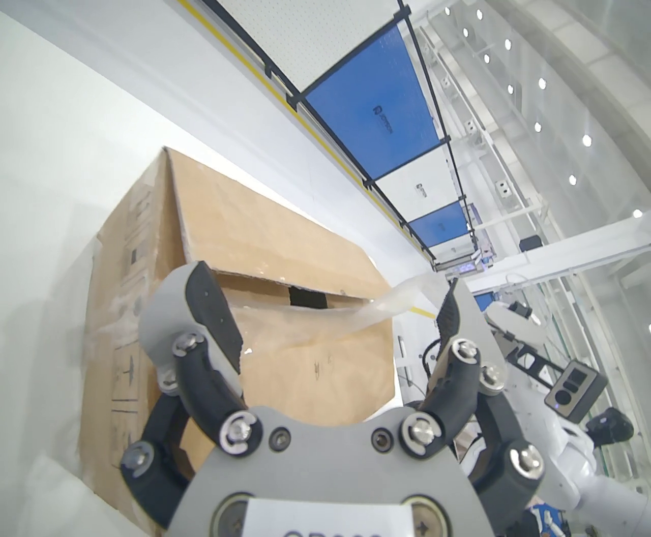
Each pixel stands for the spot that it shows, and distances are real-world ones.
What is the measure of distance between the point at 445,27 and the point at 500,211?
3785 millimetres

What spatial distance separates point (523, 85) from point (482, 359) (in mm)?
6400

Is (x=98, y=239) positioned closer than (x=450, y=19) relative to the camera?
Yes

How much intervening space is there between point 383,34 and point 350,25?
0.269m

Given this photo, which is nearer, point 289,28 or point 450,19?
point 289,28

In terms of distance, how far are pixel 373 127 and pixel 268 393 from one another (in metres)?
2.873

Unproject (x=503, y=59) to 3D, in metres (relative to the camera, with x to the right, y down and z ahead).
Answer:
(3.238, -3.944, 4.186)

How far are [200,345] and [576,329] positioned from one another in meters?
7.062

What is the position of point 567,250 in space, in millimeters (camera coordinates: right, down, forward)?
(4261, -332, 4149)

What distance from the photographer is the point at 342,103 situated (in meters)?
2.253

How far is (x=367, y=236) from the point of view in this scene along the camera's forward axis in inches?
108.24

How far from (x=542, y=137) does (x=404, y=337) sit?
497.7 cm

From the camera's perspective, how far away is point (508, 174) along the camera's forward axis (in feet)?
15.037

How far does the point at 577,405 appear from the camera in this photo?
9.64 inches

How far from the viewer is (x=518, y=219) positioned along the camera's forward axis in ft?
15.762

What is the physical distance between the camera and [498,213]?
189.91 inches

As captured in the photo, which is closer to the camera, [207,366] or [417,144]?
[207,366]

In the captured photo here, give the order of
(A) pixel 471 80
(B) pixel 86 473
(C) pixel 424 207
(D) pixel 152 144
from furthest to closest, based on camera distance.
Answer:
(A) pixel 471 80 > (C) pixel 424 207 > (D) pixel 152 144 > (B) pixel 86 473

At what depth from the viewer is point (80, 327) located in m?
0.217

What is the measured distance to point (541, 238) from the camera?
465.1 centimetres

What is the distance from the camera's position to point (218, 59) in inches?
57.93

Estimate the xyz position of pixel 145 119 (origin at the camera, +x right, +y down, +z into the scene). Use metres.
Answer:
(-0.268, -0.215, 0.332)

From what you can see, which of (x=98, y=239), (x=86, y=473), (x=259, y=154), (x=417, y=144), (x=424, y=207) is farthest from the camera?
(x=424, y=207)
